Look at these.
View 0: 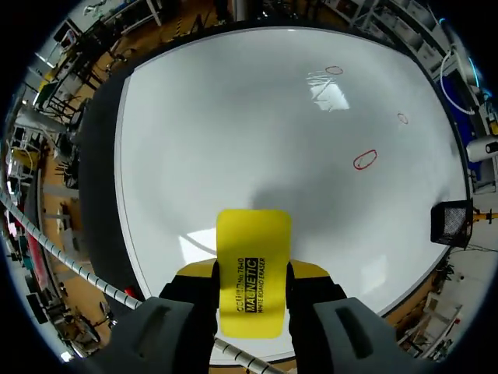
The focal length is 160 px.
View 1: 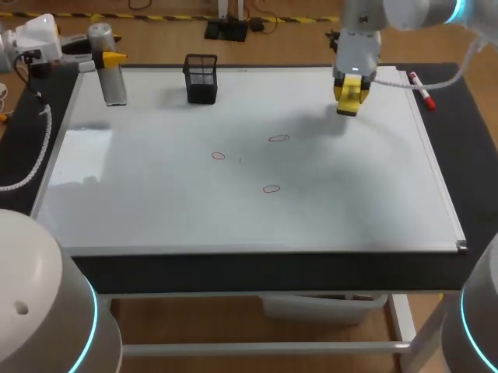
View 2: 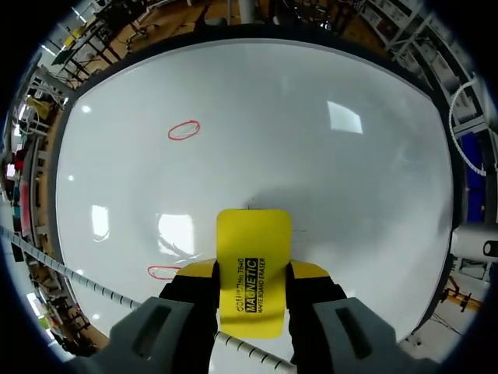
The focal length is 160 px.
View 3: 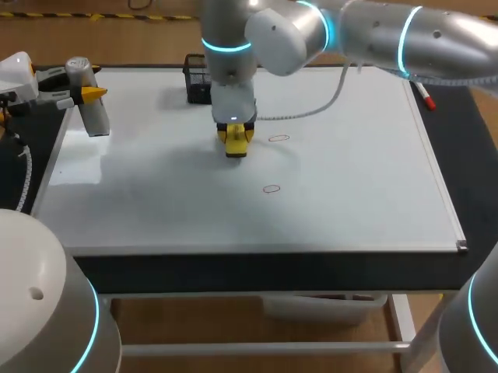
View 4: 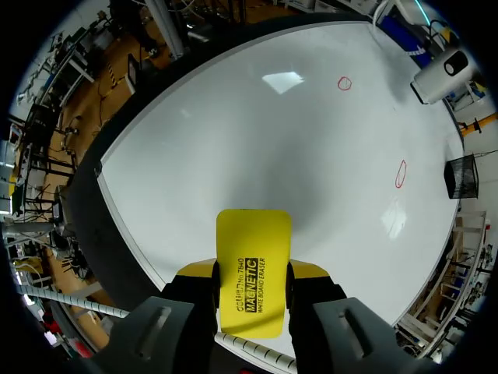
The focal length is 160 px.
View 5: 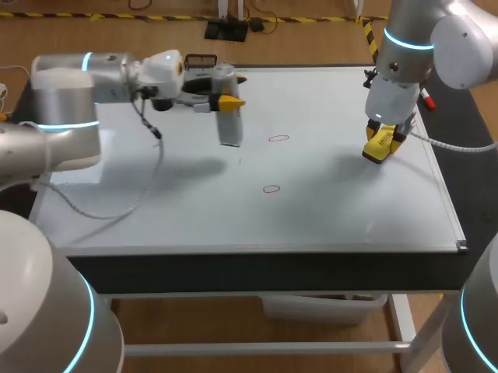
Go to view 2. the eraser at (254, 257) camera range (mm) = 91
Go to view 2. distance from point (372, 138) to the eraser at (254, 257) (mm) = 183
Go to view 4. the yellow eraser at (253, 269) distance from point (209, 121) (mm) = 162
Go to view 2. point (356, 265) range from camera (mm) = 144
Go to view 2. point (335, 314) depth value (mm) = 43
